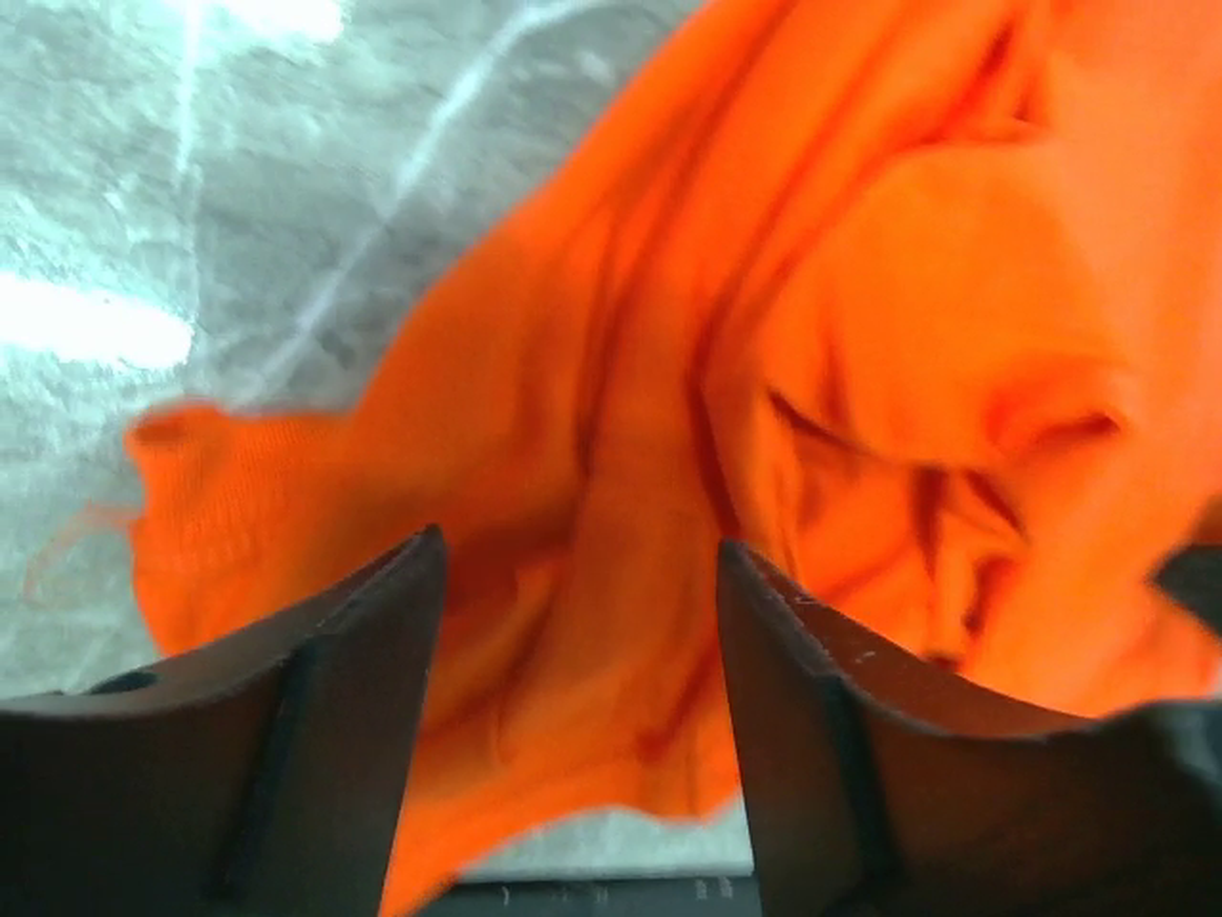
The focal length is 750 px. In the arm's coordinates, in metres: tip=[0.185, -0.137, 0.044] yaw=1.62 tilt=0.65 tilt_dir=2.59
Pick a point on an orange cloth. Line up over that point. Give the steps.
Orange cloth: pixel (860, 304)
Spot straight below the gripper: (553, 521)
Offset right in the picture ≈ 0.062 m
Offset up in the picture ≈ 0.046 m
Picture right, in the arm's axes = (cos(yaw), sin(yaw)) = (cos(1.62), sin(1.62)) = (-0.049, 0.999)
Picture up, in the arm's axes = (-sin(yaw), cos(yaw)) = (-0.999, -0.049)
Move = offset right × picture right + offset up × picture up = 0.062 × (-0.049, 0.999) + 0.046 × (-0.999, -0.049) = (-0.049, 0.060) m
Goal = tip + move = (0.185, -0.137) + (-0.049, 0.060) = (0.136, -0.077) m
Length of the move = √((-0.049)² + 0.060²) = 0.077 m
Lined up to begin with (within 0.02 m)? 0.077 ≥ 0.02, so no
